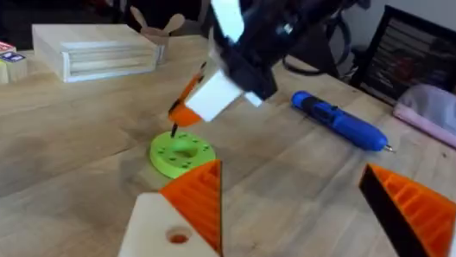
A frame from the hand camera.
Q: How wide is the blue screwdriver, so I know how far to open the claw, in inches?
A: 1.8 inches
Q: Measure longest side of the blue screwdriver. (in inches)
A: 9.2 inches
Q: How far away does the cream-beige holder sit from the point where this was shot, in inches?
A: 25.5 inches
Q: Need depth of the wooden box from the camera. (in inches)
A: 22.0 inches
